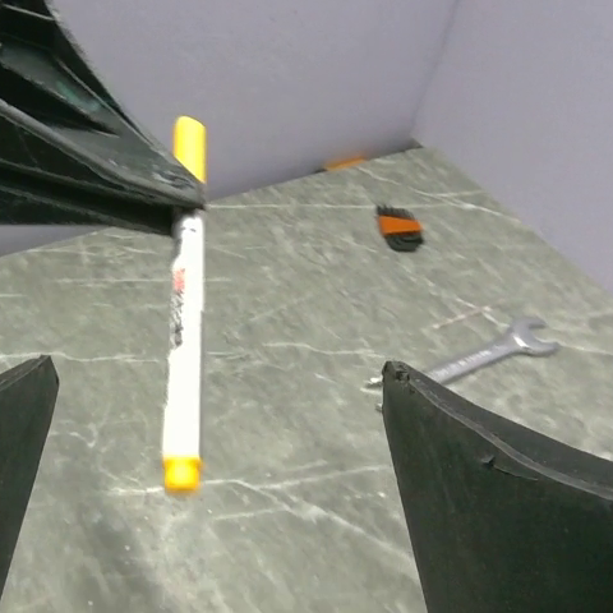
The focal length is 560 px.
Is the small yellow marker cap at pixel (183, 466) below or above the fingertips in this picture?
below

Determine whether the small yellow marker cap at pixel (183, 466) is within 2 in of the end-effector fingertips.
yes

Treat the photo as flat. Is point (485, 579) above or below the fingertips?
below

